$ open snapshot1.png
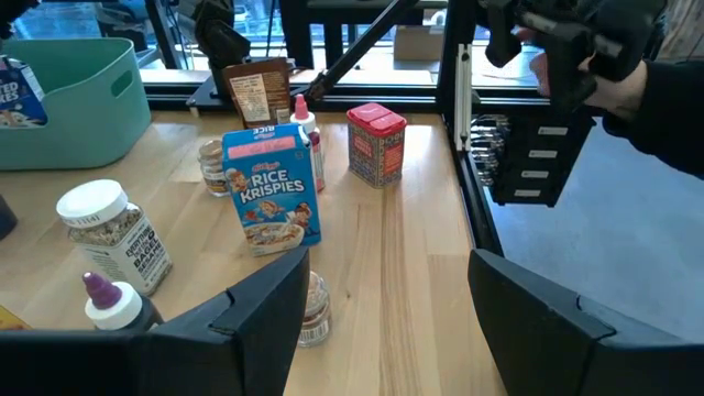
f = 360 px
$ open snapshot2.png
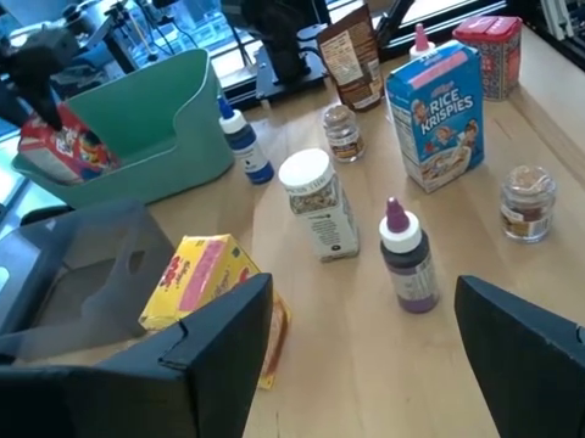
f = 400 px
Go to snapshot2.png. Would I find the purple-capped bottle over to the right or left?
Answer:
right
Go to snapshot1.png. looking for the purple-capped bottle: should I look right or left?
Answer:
left
